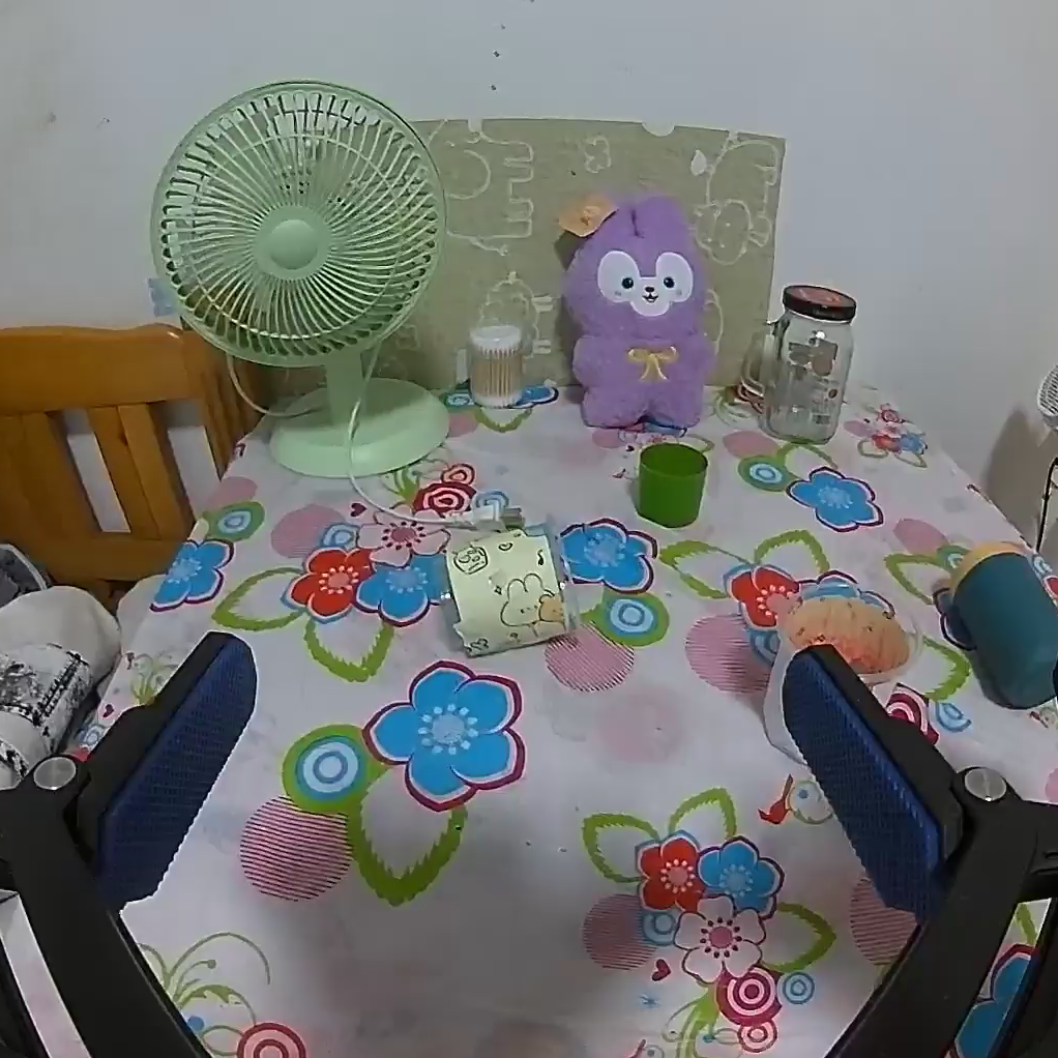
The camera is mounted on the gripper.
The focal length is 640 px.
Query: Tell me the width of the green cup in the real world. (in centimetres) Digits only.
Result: 4.8
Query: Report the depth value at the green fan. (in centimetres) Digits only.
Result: 38.4
